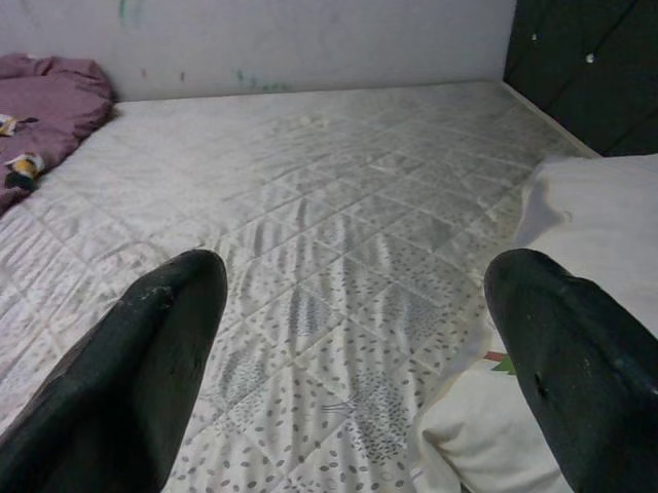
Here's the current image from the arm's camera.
<question>What's the camera's distance to the spot at [263, 201]? Reply in plain English.</question>
<answer>The estimated depth of the spot at [263, 201] from the camera is 79.0 cm.</answer>
<question>From the camera's viewpoint, is the spot at [228, 428] closer in than the spot at [476, 229]? Yes or no?</question>
<answer>Yes</answer>
<question>Give me the direct distance from the spot at [122, 168] to the spot at [641, 235]. Reply in plain English.</question>
<answer>The spot at [641, 235] lies at a distance from the spot at [122, 168] of about 94.7 cm.</answer>
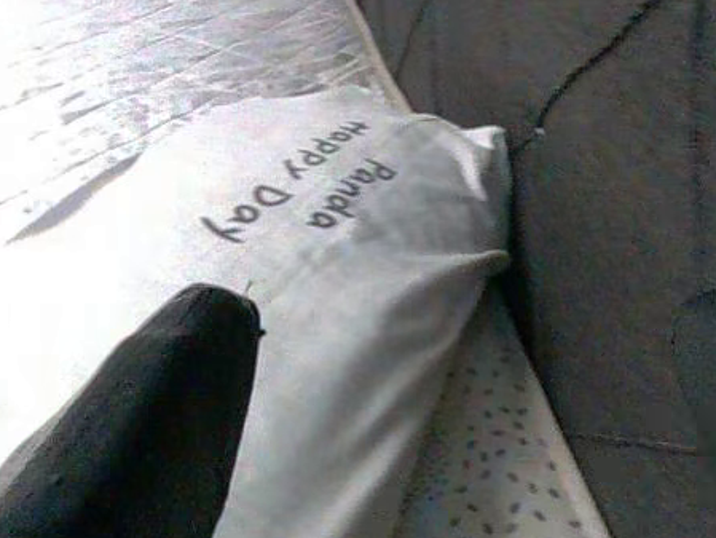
<question>What's the camera's distance to the spot at [318, 430]? Reply in plain English.</question>
<answer>The estimated depth of the spot at [318, 430] from the camera is 31.6 cm.</answer>
<question>From the camera's viewpoint, is the spot at [391, 26] closer in than the spot at [686, 221]? Yes or no?</question>
<answer>No</answer>
<question>Give me the direct distance from the spot at [686, 221] to the spot at [141, 412]. Reply in plain English.</question>
<answer>The spot at [141, 412] lies at a distance from the spot at [686, 221] of about 28.3 cm.</answer>
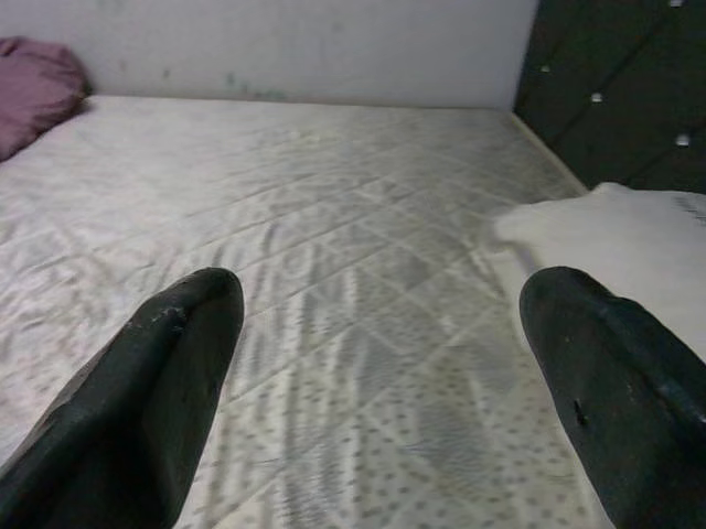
<question>What's the camera's distance to the spot at [41, 110]? Reply in plain English.</question>
<answer>The estimated depth of the spot at [41, 110] from the camera is 104.2 cm.</answer>
<question>From the camera's viewpoint, is the spot at [56, 297] closer in than the spot at [626, 427]? Yes or no?</question>
<answer>No</answer>
<question>Give me the direct distance from the spot at [295, 257] to the spot at [626, 427]. Reply in plain English.</question>
<answer>The spot at [626, 427] lies at a distance from the spot at [295, 257] of about 63.7 cm.</answer>
